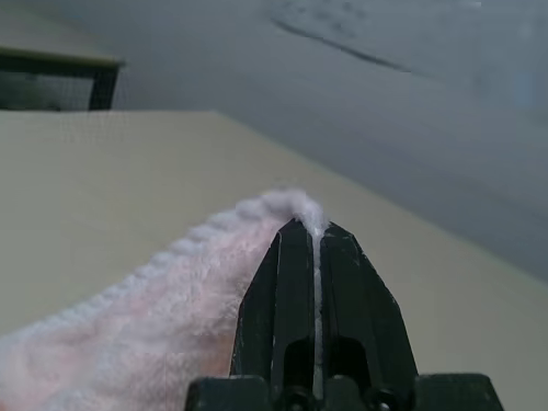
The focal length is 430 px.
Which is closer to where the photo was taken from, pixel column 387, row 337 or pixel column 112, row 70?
Pixel column 387, row 337 is closer to the camera.
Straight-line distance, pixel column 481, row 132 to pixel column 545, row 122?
Somewhere around 0.15 metres.
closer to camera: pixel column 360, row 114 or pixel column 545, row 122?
It's pixel column 545, row 122.
